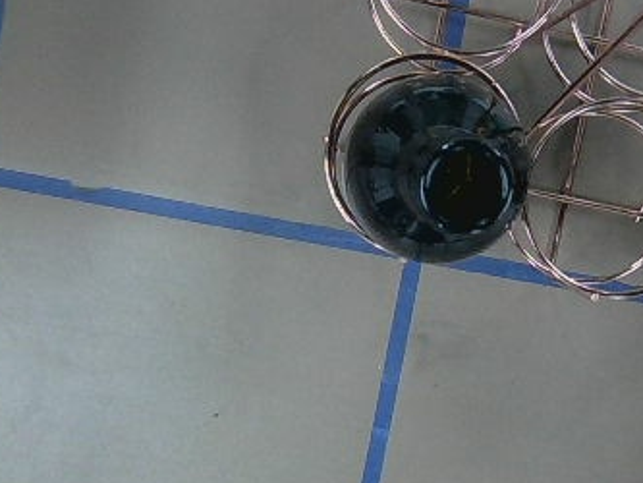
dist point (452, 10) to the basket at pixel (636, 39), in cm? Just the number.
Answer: 10.2
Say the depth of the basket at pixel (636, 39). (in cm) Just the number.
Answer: 48.0
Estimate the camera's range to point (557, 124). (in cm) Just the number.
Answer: 38.8
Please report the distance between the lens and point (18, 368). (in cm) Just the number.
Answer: 50.6
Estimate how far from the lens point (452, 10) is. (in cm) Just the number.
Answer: 48.4
